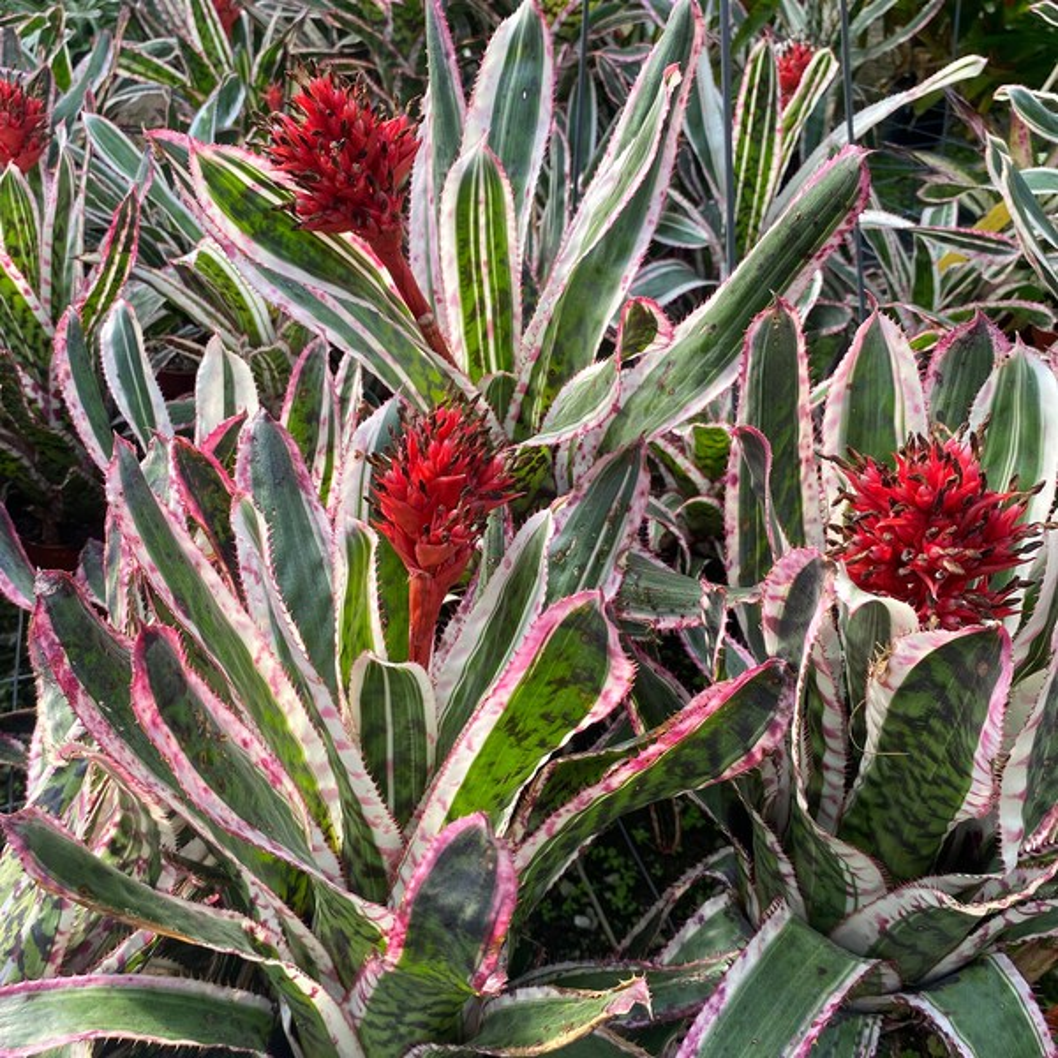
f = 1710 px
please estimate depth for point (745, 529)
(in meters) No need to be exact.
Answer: I'd estimate 0.93 m.
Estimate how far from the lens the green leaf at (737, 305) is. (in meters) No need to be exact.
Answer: Roughly 0.98 m from the viewpoint.
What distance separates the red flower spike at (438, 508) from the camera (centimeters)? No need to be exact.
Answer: 78 cm.
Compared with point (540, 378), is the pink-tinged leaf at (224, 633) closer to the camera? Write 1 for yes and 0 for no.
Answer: 1
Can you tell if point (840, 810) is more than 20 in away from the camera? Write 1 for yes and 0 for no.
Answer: 1
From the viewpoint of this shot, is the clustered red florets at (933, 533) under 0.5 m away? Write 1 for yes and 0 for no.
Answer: 0
